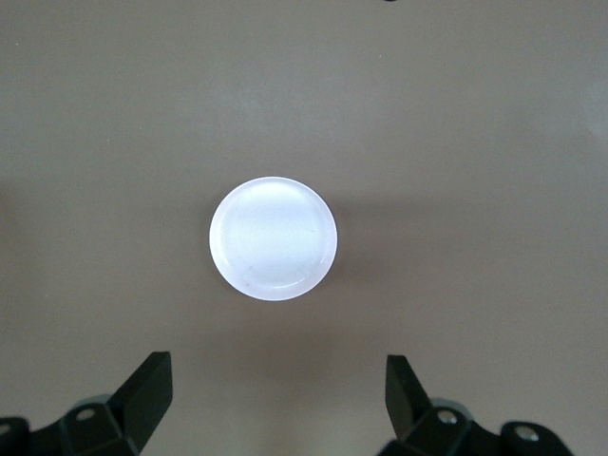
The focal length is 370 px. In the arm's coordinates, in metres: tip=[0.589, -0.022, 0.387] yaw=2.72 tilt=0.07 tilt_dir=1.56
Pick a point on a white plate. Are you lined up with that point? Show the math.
White plate: at (273, 233)
Going straight down, the gripper lands at: (289, 223)
Offset right in the picture ≈ -0.024 m
Offset up in the picture ≈ -0.014 m
Picture right, in the arm's axes = (cos(yaw), sin(yaw)) = (cos(2.72), sin(2.72)) = (-0.912, 0.409)
Picture up, in the arm's axes = (-sin(yaw), cos(yaw)) = (-0.409, -0.912)
Move = offset right * picture right + offset up * picture up = -0.024 * (-0.912, 0.409) + (-0.014) * (-0.409, -0.912) = (0.028, 0.003) m
Target = tip + move = (0.589, -0.022) + (0.028, 0.003) = (0.617, -0.019) m
Length of the move = sqrt(0.028^2 + 0.003^2) = 0.028 m
Lined up (within 0.02 m)? 0.028 >= 0.02, so no
